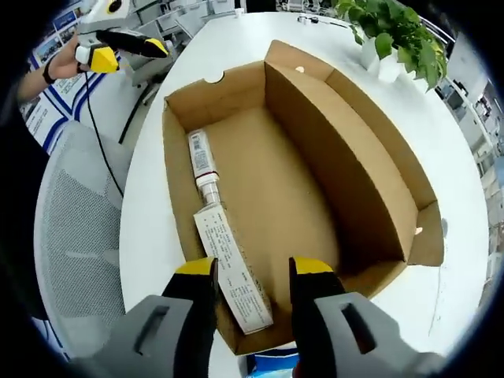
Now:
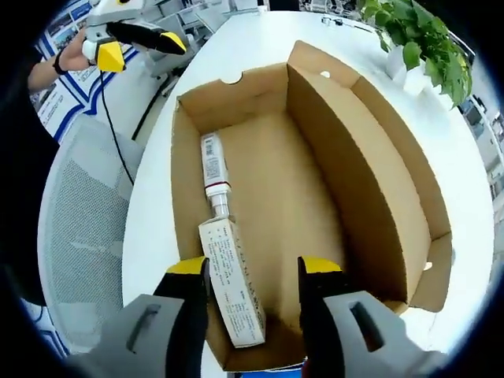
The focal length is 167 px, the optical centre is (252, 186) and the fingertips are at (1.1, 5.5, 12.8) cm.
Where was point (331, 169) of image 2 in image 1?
[313, 154]
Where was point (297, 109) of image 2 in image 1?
[275, 103]
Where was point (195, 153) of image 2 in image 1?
[184, 148]
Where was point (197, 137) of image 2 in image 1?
[184, 134]
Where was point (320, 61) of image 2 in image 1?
[296, 57]
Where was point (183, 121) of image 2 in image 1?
[171, 119]
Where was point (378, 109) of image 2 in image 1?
[353, 98]
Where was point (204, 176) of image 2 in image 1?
[193, 168]
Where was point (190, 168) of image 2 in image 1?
[181, 162]
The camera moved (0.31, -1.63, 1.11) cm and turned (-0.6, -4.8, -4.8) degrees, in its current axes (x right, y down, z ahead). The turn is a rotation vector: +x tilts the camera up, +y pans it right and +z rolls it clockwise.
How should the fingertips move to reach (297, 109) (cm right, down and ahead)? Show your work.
Match in image 1: (275, 103)
Lens distortion: small
Without the rotation = (275, 103) rotated by (0.6, 4.8, 4.8) degrees = (297, 102)
Disparity in y = 102 - 109 = -7 px, too small to triangulate
Estimated depth: about 20.5 cm
Right of the camera: about 6.1 cm
Down from the camera: about -10.5 cm
From the fingertips = (right, down, depth) - fingertips = (6.1, -10.5, 20.5) - (1.1, 5.5, 12.8) = (5.0, -16.0, 7.7) cm
Would the fingertips close on that exact spot? no
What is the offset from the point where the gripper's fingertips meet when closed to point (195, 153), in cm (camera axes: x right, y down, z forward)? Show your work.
Match in image 1: (184, 148)
Lens distortion: small
Without the rotation = (184, 148) rotated by (0.6, 4.8, 4.8) degrees = (203, 142)
Disparity in y = 142 - 153 = -11 px
Pixels from centre = 142 - 186 = -44 px
Depth = (focal length * move down - pixels from centre * move ahead) / disparity = (167 * (-1.63) - (-44) * 1.11) / (-11) = (-272.21 - (-48.84)) / (-11) = -223.37 / (-11) = 20.3 cm
Right of the camera: about -7.4 cm
Down from the camera: about -4.3 cm
From the fingertips = (right, down, depth) - fingertips = (-7.4, -4.3, 20.3) - (1.1, 5.5, 12.8) = (-8.5, -9.8, 7.5) cm
Would the fingertips close on that exact spot? no
